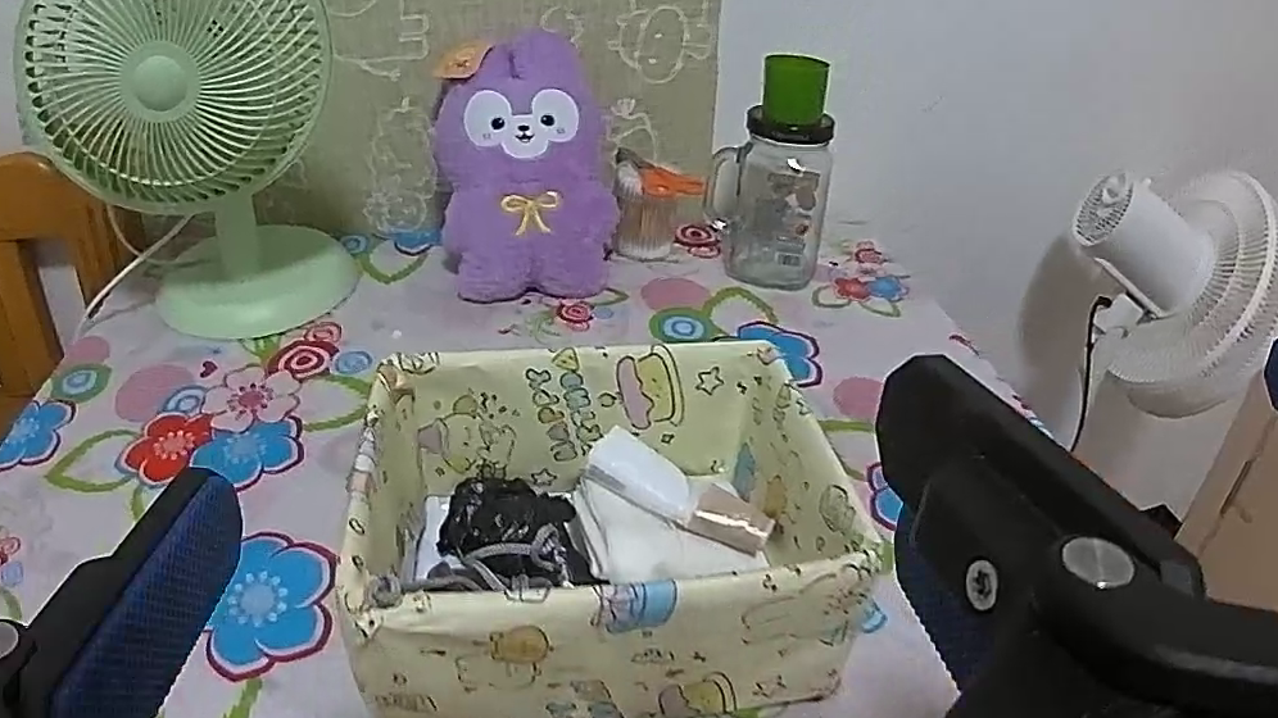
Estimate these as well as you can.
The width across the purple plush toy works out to 0.13 m.
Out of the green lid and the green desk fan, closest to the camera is the green desk fan.
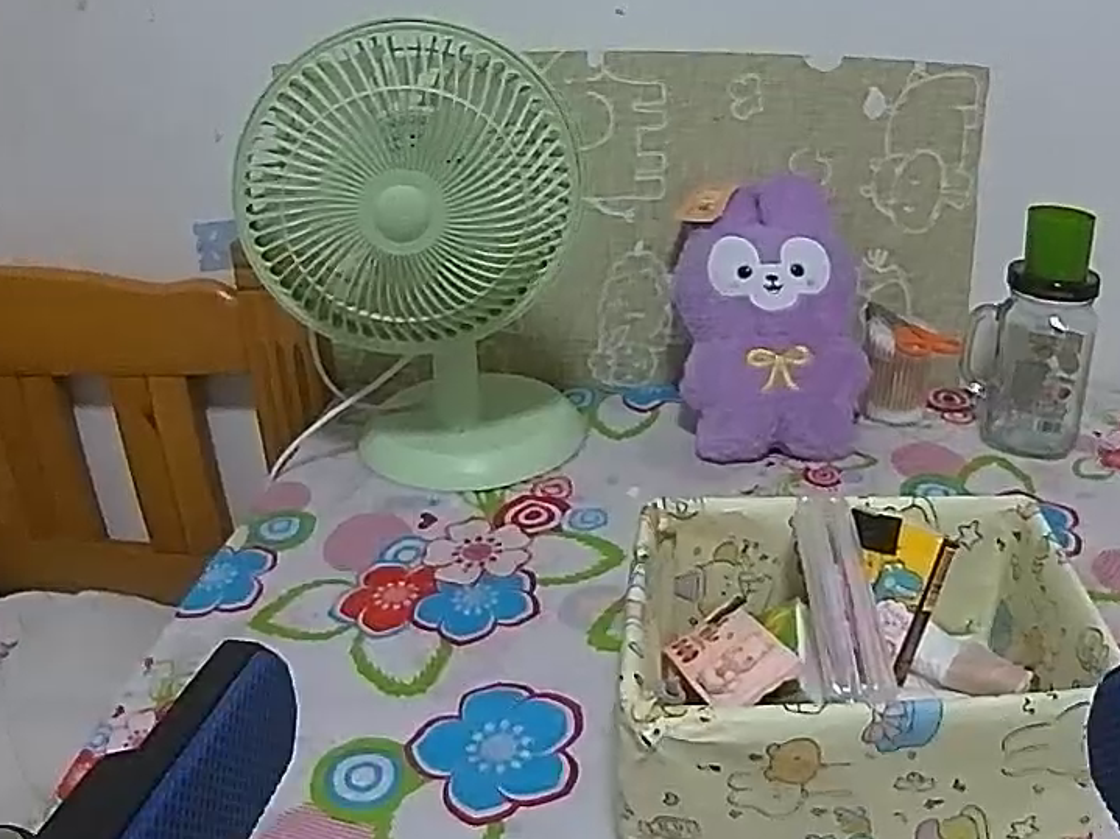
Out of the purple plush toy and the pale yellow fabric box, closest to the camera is the pale yellow fabric box.
